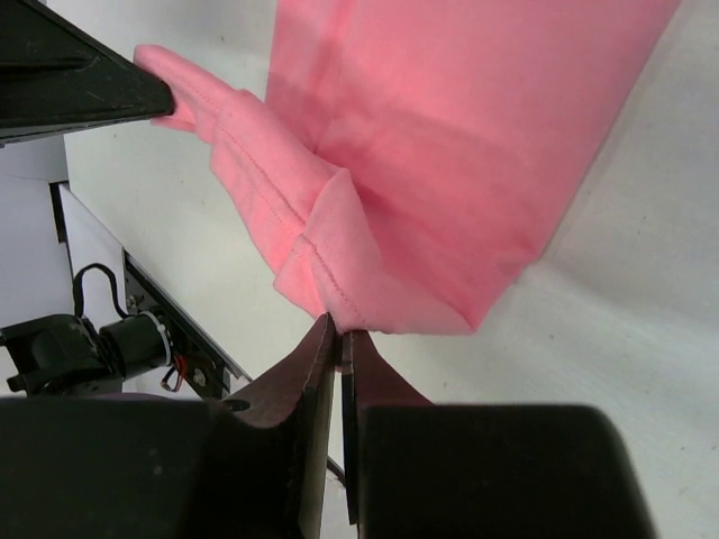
Q: what is distance of pixel (123,155) to the camera
A: About 459mm.
Q: what is distance of pixel (481,261) to the camera
A: About 208mm.
Q: what is distance of pixel (653,298) to the camera
A: About 168mm.
Q: what is distance of pixel (694,483) to the camera
A: About 176mm.
Q: what is distance of pixel (654,127) to the camera
A: About 153mm.
Q: what is distance of pixel (435,457) to the camera
A: About 31mm.
Q: What is the depth value of pixel (30,38)?
A: About 176mm.
